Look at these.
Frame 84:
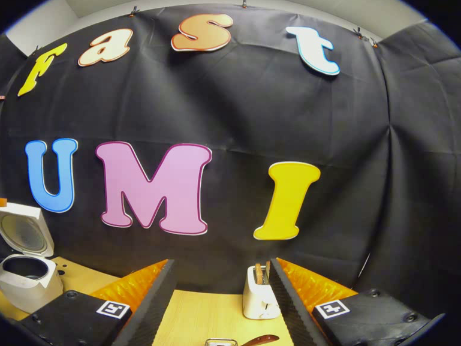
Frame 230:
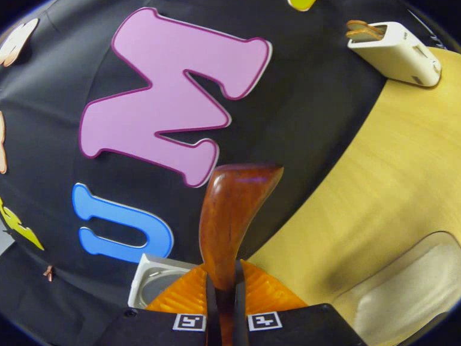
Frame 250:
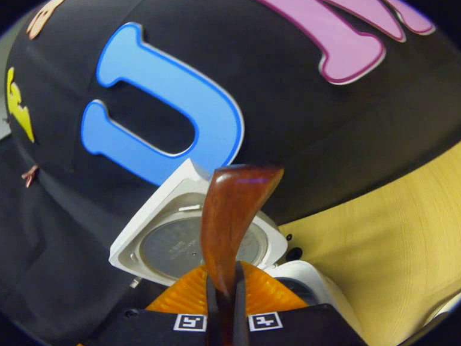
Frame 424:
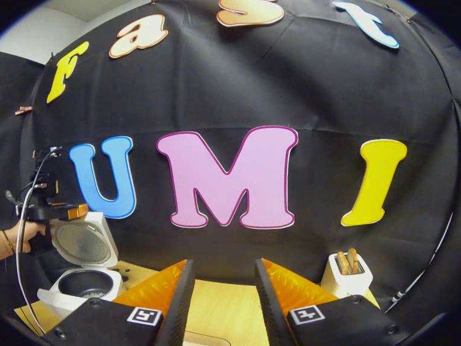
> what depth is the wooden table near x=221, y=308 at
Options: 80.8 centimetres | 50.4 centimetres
50.4 centimetres
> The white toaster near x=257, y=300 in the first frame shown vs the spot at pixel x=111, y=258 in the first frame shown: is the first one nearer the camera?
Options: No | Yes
Yes
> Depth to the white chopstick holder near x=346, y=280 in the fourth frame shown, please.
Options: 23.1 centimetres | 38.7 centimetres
38.7 centimetres
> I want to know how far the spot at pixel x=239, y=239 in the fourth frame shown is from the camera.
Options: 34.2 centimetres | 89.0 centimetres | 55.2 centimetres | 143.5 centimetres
55.2 centimetres
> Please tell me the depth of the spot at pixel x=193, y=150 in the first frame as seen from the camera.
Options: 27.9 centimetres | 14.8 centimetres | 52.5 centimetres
52.5 centimetres
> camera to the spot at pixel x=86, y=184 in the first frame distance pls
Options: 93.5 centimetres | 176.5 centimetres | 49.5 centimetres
49.5 centimetres
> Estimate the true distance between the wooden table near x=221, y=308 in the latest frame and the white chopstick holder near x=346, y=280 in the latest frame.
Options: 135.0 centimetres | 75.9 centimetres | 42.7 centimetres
42.7 centimetres
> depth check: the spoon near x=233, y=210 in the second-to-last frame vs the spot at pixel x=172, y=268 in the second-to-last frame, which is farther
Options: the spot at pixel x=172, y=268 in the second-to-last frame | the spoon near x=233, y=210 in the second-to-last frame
the spot at pixel x=172, y=268 in the second-to-last frame
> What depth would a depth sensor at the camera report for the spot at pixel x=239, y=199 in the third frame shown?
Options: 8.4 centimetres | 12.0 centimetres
8.4 centimetres
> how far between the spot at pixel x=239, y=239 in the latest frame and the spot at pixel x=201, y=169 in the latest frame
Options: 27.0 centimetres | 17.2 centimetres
27.0 centimetres
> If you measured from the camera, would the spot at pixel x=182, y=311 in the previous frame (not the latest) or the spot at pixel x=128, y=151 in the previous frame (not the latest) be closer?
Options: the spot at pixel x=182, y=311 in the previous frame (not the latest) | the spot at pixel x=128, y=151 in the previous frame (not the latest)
the spot at pixel x=182, y=311 in the previous frame (not the latest)
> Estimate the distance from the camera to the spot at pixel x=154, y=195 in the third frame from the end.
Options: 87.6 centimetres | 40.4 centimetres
40.4 centimetres
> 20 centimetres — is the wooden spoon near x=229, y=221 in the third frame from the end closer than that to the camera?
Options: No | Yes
Yes
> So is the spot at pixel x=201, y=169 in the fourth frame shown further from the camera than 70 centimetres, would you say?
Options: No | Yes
No
